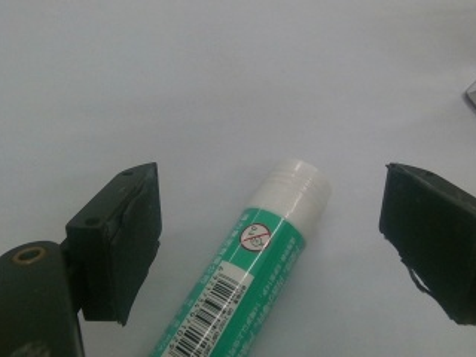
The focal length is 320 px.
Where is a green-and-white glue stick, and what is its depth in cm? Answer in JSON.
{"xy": [250, 261], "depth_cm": 10.0}
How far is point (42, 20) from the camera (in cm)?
17.5
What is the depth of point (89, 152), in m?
0.139
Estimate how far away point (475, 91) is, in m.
0.190
